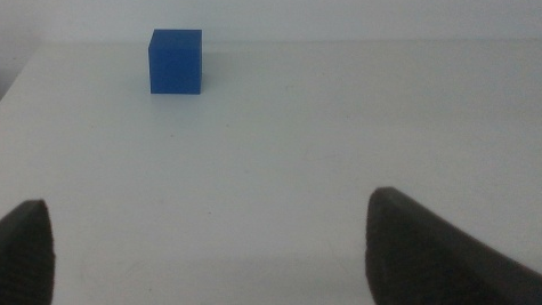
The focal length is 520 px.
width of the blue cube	51 millimetres
